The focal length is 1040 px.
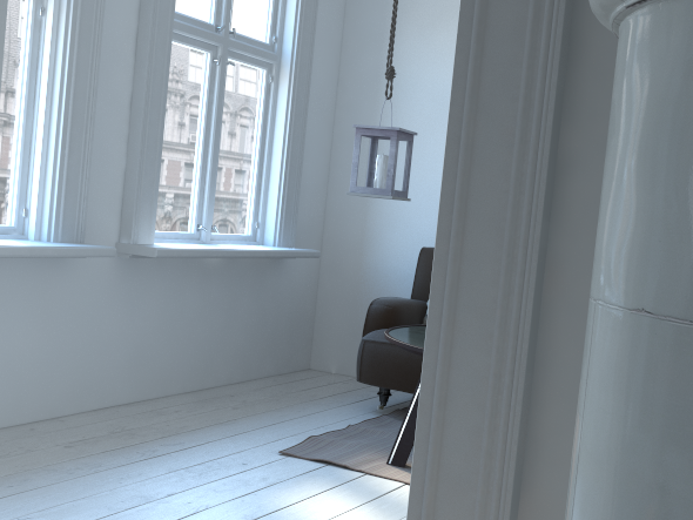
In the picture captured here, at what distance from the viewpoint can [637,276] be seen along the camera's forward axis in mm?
1028

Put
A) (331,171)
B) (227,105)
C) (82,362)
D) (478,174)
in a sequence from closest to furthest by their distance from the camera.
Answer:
(478,174)
(82,362)
(227,105)
(331,171)

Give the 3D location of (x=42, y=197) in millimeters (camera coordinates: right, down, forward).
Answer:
(-1225, -252, 4270)

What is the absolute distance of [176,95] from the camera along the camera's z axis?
5080mm

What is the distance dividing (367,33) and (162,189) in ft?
5.99

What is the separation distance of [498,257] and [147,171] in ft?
11.0

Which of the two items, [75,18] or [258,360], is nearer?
[75,18]

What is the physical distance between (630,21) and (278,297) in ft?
16.2

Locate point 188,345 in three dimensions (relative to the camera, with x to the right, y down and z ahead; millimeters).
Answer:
(-790, 430, 5260)

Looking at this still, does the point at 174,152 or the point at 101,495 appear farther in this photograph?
the point at 174,152

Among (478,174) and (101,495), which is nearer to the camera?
(478,174)

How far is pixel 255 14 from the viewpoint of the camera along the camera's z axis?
5590 millimetres

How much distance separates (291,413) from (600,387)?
400 centimetres

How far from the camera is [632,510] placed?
1.00 m

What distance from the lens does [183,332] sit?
5.21m

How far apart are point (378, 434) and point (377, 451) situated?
0.31 m

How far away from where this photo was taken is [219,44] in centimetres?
525

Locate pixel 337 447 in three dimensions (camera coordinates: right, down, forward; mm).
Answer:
(-36, 785, 4356)

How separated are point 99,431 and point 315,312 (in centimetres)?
226

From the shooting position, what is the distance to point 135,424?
4490 mm

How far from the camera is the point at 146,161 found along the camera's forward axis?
15.5ft

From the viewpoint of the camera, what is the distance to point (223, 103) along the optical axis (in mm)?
5388

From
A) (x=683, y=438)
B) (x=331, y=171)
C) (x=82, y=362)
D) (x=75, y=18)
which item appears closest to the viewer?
(x=683, y=438)
